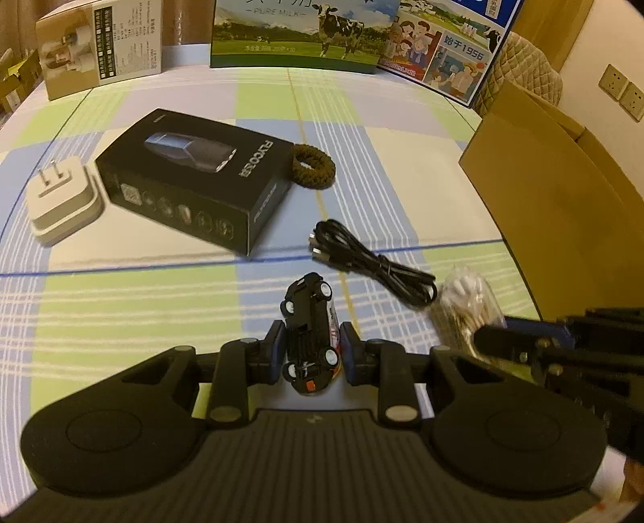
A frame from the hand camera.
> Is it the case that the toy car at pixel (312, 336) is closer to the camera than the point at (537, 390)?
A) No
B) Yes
A
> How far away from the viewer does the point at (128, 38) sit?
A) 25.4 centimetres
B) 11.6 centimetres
A
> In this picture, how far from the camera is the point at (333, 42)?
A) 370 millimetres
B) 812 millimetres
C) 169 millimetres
A
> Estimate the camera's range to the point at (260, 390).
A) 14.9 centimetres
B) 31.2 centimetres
A
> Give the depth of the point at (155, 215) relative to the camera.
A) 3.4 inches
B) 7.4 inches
B
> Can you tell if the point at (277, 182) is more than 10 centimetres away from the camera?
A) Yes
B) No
A
